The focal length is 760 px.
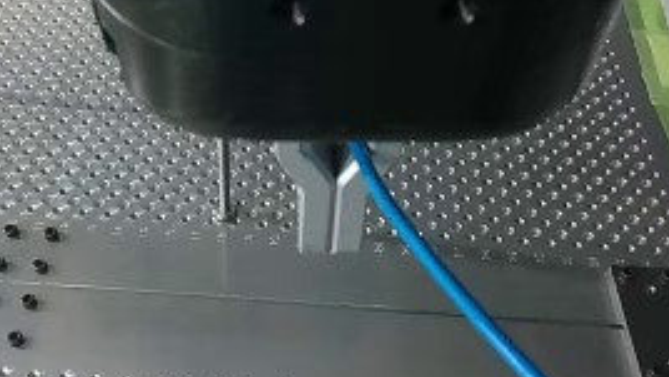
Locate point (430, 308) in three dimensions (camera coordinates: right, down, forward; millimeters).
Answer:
(68, 85, 549)

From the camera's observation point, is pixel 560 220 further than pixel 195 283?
Yes

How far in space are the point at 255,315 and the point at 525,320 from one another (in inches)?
7.47

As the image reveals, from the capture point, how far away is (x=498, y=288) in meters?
0.566

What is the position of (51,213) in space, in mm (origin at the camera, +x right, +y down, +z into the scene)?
(-218, 19, 571)

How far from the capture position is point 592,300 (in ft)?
1.861

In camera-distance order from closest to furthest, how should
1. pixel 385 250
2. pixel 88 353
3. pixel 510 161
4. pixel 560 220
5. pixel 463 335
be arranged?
1. pixel 88 353
2. pixel 463 335
3. pixel 385 250
4. pixel 560 220
5. pixel 510 161

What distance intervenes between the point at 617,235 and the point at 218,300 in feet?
1.028

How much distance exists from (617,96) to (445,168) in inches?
7.84

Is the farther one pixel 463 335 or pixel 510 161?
pixel 510 161

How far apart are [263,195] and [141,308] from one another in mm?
138

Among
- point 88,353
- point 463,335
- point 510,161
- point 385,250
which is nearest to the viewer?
point 88,353

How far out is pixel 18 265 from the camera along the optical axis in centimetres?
53.6

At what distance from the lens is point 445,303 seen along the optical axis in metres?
0.552

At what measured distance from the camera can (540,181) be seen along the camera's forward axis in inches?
25.33

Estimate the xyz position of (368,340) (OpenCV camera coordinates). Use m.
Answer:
(0.023, 0.105, 0.525)

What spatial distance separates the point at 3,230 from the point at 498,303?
14.52 inches

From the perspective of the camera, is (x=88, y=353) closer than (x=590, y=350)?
Yes

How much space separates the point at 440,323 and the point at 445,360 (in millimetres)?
30

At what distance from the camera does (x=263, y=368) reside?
0.502m

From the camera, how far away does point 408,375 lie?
51.0 cm

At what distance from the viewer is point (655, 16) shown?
82.0 cm

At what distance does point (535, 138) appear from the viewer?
0.679 m
